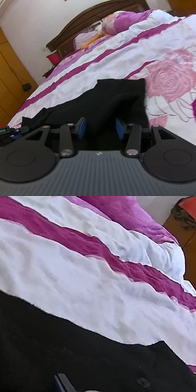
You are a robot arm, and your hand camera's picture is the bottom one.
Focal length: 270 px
Operator: Guess how far the point at (184, 317) is from the lens. (Unit: millimeters)
Robot: 576
Operator: Camera-to-point at (1, 201) range (millimeters)?
Robot: 487
Operator: Checking: how far is the point at (38, 351) from my camera right now (millimeters)?
Robot: 207
Operator: Give me the direct distance from the point at (166, 340) to the point at (1, 201). (Unit: millimeters)
Robot: 392
Operator: Tell me which of the point at (126, 331) and the point at (166, 340) is more distant from the lens.
Robot: point at (166, 340)
